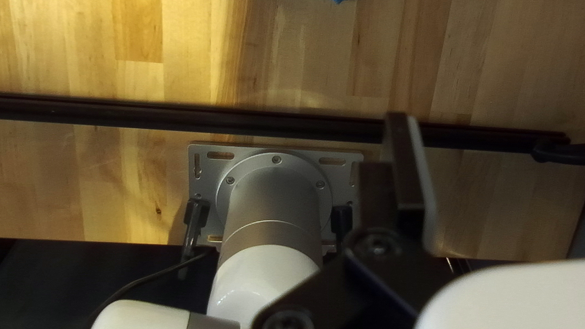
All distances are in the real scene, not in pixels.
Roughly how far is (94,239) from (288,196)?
0.250 metres

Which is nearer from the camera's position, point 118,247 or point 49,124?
point 49,124

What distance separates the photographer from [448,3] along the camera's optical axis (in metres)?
0.553

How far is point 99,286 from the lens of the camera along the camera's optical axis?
3.374ft

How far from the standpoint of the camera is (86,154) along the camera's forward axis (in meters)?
0.619

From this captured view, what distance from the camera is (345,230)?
2.102 ft

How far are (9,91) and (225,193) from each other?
23.2 centimetres

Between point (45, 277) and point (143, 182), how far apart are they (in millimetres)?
515

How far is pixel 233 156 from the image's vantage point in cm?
61.3

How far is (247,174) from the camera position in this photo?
58.5 cm

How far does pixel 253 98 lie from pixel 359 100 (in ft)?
0.355

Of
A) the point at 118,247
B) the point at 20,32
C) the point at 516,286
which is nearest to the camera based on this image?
the point at 516,286

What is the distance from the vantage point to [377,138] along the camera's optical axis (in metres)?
0.597

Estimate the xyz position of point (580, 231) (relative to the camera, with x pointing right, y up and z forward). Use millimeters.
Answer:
(336, -78, 660)

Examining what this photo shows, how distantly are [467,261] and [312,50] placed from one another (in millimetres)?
326

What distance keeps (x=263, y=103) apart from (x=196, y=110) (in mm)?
67

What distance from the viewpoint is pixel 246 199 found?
0.539 metres

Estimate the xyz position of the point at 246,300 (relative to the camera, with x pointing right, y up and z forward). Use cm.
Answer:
(-3.3, -10.0, 43.9)

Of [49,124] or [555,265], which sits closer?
[555,265]

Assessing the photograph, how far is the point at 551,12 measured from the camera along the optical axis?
0.558 meters

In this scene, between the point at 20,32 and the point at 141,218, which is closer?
the point at 20,32

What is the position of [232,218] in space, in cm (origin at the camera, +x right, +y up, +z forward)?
(-5.3, -4.8, 52.6)

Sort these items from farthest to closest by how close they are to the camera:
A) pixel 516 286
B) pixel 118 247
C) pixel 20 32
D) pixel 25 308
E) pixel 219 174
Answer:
1. pixel 118 247
2. pixel 25 308
3. pixel 219 174
4. pixel 20 32
5. pixel 516 286
